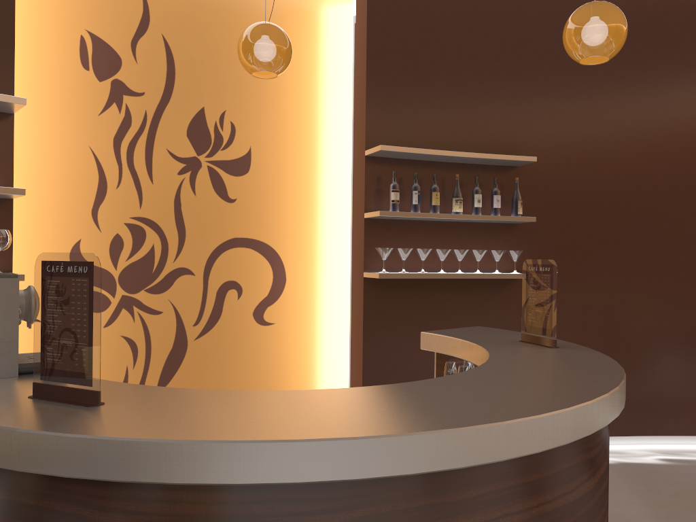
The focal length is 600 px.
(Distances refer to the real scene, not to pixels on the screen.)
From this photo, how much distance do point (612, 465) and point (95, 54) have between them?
4.70 metres

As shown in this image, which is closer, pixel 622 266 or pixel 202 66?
pixel 202 66

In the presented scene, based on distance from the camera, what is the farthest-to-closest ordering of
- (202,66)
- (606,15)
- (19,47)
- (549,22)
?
(549,22) > (202,66) > (19,47) > (606,15)

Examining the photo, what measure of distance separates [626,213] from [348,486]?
13.8ft

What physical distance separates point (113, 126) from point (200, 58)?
2.74 ft

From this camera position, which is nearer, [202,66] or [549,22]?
[202,66]

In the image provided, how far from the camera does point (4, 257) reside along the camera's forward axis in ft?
10.3

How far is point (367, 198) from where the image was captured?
4307mm

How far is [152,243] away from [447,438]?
332cm

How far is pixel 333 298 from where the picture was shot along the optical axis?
5048mm

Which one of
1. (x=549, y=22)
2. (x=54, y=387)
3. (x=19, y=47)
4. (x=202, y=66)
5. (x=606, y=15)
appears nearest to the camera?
(x=54, y=387)

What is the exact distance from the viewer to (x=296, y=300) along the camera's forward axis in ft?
16.0

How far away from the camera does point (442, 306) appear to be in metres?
4.53

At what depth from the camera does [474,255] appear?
4468 millimetres

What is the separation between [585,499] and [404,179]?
114 inches

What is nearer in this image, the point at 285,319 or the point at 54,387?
the point at 54,387

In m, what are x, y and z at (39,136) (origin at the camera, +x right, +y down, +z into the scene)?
(-2.00, -0.81, 3.92)

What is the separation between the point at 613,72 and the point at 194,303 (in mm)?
3755

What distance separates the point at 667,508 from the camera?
3.69 metres

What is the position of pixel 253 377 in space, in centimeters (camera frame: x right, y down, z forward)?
(-73, 91, 469)

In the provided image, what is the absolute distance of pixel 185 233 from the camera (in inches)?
174

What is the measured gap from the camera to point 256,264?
4692 mm

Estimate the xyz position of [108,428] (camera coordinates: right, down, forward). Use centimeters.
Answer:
(-56, 39, 142)
